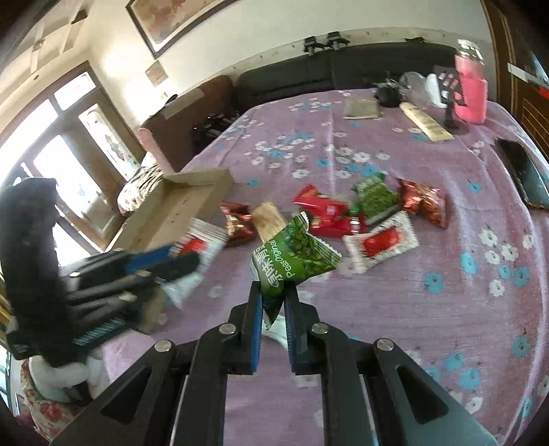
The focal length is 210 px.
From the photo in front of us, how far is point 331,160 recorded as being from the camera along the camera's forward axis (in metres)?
0.309

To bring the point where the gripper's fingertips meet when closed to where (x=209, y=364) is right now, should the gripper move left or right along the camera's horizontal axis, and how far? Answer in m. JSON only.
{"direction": "left", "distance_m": 0.023}

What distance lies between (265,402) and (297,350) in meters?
0.124

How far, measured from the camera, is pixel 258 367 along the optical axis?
0.163 m

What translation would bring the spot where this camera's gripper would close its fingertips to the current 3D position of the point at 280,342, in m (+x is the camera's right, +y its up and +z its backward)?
(0.005, -0.064, -0.043)

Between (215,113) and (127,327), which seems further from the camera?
(215,113)

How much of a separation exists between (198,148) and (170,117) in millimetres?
318

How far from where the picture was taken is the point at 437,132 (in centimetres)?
25.0

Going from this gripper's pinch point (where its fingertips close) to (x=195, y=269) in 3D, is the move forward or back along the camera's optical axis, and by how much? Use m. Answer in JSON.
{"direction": "forward", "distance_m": 0.026}

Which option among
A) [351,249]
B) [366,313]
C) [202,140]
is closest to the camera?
[366,313]

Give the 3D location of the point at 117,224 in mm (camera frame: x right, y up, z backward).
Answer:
(-2296, 120, -2472)

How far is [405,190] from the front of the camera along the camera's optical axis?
199 mm

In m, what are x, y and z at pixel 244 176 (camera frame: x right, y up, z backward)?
(-0.054, 0.103, -0.379)

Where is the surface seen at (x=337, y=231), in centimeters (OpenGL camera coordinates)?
(6.6, 0.1, -21.4)

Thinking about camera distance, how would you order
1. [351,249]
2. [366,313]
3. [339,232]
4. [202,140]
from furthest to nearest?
[202,140] > [339,232] > [351,249] > [366,313]

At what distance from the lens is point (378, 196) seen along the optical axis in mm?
209

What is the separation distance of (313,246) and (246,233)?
165 millimetres

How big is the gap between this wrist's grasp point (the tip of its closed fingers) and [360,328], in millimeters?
90

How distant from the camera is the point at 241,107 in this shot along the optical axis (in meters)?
1.513

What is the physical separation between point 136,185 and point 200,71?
1.421 m

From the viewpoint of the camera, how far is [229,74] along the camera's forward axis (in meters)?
1.527

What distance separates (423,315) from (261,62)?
1.941 meters

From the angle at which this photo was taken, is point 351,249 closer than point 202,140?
Yes

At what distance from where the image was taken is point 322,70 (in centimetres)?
108.2

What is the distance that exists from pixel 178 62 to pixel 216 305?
8.000 ft

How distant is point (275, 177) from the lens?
1.108 ft
